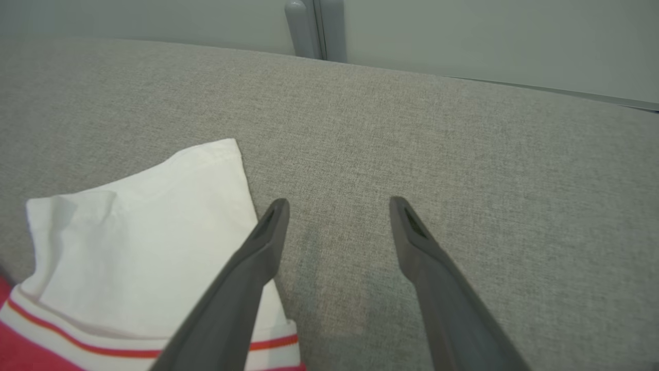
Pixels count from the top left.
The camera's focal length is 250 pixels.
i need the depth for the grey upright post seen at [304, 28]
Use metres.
0.436m
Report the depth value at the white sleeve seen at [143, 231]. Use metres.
0.146m
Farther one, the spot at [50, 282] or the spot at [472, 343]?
the spot at [50, 282]
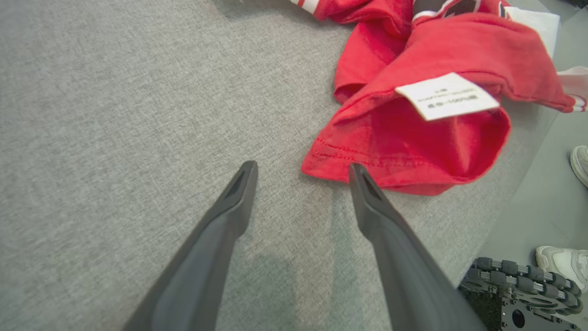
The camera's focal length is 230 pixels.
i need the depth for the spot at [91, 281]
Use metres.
0.085m
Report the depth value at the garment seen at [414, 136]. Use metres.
0.120m
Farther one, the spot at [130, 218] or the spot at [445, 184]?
the spot at [445, 184]
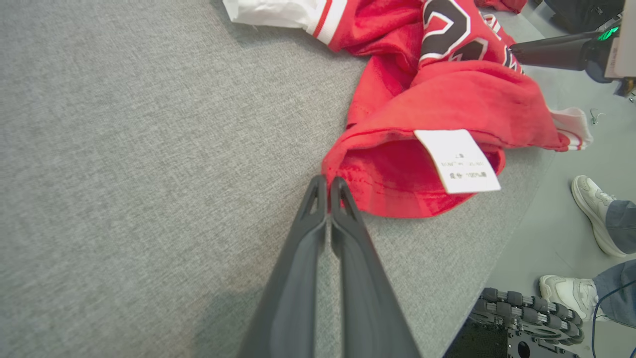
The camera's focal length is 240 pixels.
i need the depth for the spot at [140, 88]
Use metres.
0.119m
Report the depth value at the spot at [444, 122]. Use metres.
0.112m
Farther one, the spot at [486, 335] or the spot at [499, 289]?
the spot at [499, 289]
